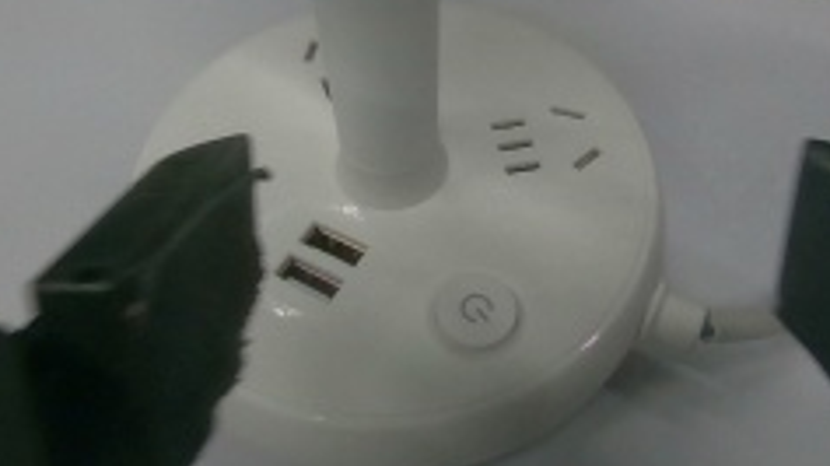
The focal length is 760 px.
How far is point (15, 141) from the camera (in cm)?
21.1
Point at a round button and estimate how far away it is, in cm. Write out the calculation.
Position in the image: (478, 310)
Edge pixels: (436, 311), (516, 311)
Size in pixels = 516 - 436 = 80 px
Real size ≈ 1.5 cm
Distance from the camera = focal length · real size / size in pixels = 760 · 1.5 / 80 = 14.2 cm
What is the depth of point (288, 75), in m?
0.18
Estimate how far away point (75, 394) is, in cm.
6.6
